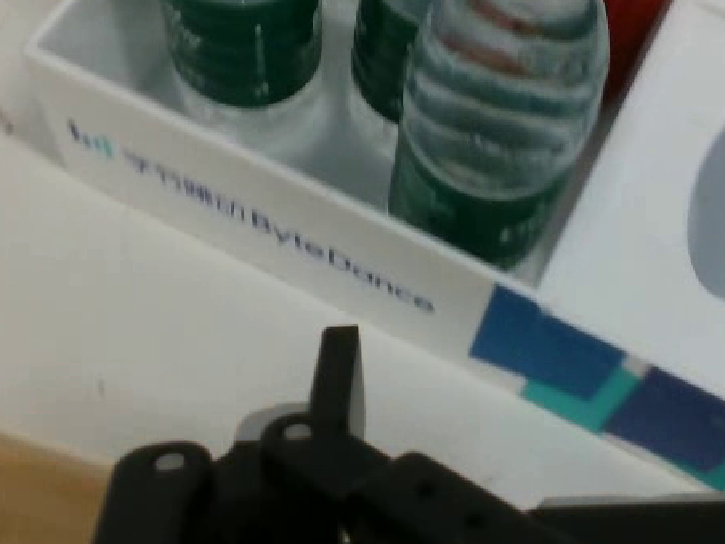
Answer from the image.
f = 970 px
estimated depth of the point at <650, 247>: 320 millimeters
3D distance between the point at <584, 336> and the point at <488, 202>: 54 millimeters
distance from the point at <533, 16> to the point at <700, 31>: 131 millimeters
